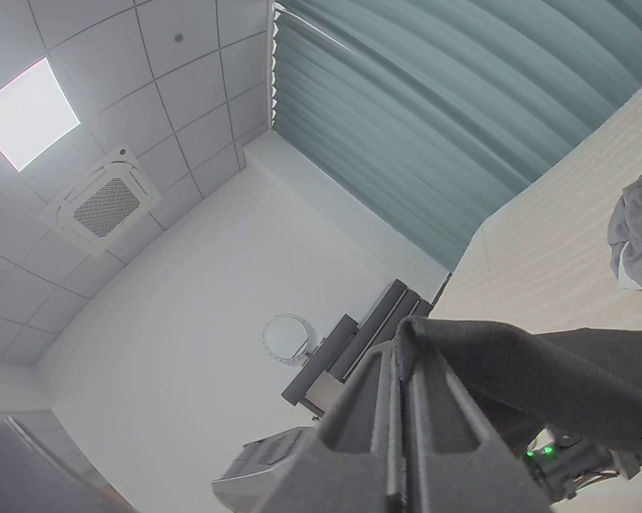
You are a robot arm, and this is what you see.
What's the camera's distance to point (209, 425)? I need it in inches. 112.9 inches, roughly.
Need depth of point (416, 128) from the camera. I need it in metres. Roughly 1.926 metres from the viewpoint.
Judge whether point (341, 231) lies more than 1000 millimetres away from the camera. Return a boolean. True
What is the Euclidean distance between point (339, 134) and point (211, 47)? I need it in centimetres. Somewhere around 141.6 centimetres.
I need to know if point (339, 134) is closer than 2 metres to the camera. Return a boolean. False
